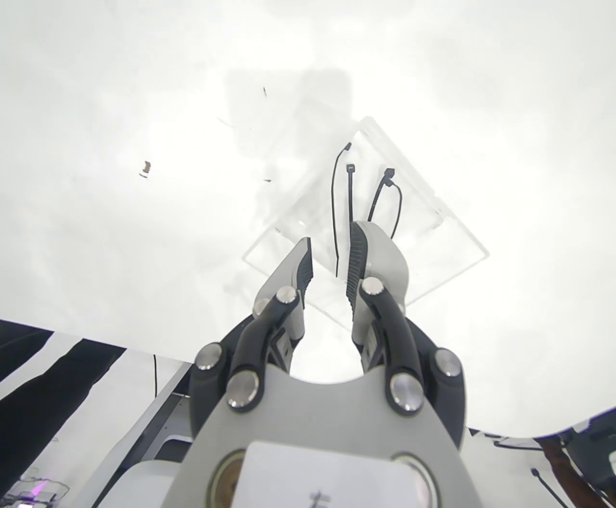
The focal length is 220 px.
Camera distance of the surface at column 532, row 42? approx. 10.1 centimeters
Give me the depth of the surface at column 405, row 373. approx. 6.0 centimeters
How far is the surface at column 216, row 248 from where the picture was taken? approx. 16.5 centimeters
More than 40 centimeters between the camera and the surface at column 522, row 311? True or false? false
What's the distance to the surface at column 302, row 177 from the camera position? approx. 13.6 centimeters
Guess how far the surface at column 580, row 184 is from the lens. approx. 13.2 centimeters
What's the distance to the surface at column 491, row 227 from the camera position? approx. 14.8 centimeters
